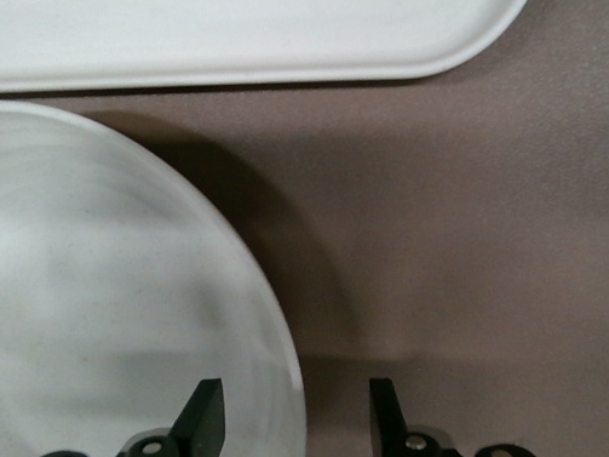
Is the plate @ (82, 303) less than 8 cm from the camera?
No
